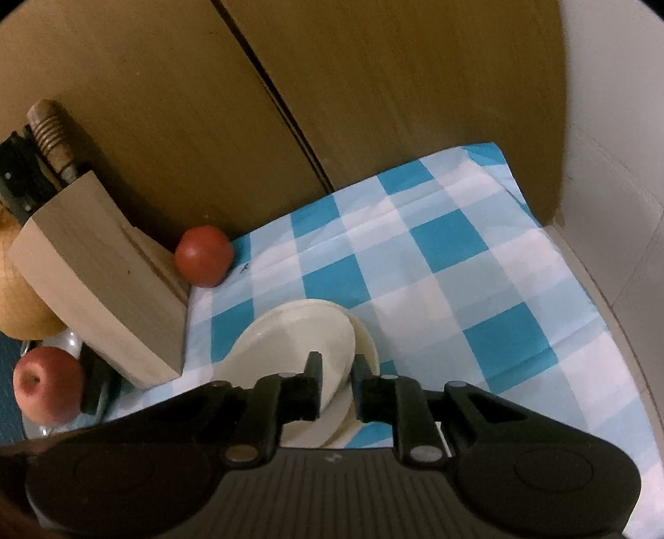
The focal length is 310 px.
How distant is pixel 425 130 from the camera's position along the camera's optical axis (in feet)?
1.066

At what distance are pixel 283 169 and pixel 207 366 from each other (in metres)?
0.226

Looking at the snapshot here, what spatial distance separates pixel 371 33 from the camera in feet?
0.773

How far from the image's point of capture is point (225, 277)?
0.355 meters

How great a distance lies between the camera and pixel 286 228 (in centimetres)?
36.2

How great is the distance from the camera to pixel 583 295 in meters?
0.187

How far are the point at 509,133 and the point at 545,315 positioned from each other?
268 mm

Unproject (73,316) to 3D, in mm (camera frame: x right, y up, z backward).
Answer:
(-249, -41, -225)

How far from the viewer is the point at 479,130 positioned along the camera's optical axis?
0.331 m

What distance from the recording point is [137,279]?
11.12 inches

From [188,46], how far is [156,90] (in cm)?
5.4

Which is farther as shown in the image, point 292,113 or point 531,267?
point 292,113

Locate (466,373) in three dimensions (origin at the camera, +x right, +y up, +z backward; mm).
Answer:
(93, -71, -195)

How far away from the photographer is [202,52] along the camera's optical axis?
0.223 metres

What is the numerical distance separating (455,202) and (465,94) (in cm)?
13.6

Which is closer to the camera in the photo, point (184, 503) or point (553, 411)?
point (184, 503)

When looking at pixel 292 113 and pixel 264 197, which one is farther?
pixel 264 197

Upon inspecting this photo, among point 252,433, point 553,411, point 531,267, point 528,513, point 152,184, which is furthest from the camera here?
point 152,184

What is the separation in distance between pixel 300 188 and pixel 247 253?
0.099 m

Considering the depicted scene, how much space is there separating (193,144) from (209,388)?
291mm

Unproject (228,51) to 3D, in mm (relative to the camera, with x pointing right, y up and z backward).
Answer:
(-96, 206, -231)

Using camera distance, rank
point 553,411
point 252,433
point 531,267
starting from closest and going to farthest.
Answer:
1. point 252,433
2. point 553,411
3. point 531,267

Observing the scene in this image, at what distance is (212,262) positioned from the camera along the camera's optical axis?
1.068 feet
